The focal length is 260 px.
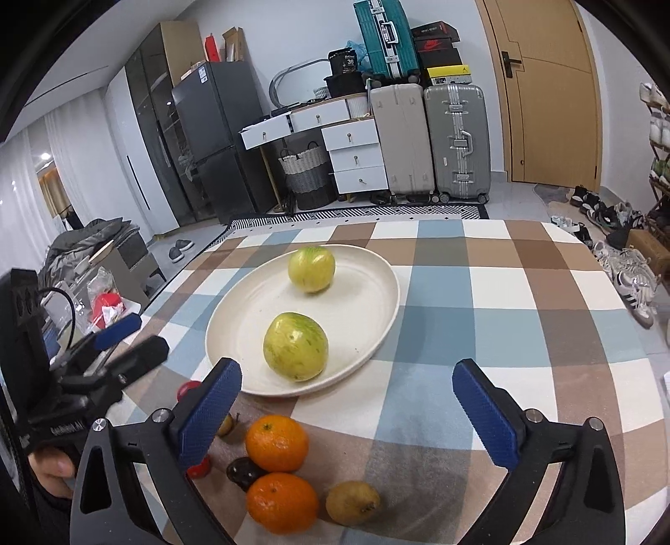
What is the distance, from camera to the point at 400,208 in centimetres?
158.3

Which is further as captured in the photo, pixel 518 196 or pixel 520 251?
pixel 518 196

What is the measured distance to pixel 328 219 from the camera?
1690mm

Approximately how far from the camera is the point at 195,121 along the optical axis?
1521mm

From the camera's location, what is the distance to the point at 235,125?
158.6 centimetres

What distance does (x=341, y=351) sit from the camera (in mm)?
217

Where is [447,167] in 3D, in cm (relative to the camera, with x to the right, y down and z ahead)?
(59.6, -73.3, 133.1)

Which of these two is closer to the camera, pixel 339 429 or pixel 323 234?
pixel 339 429

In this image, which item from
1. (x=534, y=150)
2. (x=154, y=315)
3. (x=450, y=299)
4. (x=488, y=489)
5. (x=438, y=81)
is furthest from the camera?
(x=534, y=150)

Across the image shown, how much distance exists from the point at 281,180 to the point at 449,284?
2095 mm

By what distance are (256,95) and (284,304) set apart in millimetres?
2323

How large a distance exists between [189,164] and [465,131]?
2450 millimetres

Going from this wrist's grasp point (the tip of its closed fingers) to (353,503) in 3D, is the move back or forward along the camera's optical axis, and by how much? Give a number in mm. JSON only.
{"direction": "back", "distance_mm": 27}

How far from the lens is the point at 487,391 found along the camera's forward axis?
0.078 meters

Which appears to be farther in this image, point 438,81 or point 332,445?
point 438,81

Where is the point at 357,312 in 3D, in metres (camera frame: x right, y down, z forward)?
(0.009, 0.022, 0.249)

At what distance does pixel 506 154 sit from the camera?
4.975ft

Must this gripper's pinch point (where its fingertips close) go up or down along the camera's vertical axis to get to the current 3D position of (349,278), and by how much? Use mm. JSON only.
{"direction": "up", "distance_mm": 50}

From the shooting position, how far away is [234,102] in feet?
4.938

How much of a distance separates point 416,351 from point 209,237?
2.412 metres

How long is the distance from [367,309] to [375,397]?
0.091 m

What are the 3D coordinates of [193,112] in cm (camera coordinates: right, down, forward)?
(-127.5, -146.9, 145.6)

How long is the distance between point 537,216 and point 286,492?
169.9cm

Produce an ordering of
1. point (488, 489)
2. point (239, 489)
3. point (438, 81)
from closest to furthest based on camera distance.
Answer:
point (488, 489) → point (239, 489) → point (438, 81)

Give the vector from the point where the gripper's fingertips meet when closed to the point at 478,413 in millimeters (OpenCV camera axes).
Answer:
(48, 10, -50)

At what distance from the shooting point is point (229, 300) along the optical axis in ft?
0.925

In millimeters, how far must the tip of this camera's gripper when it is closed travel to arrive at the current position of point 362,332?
98
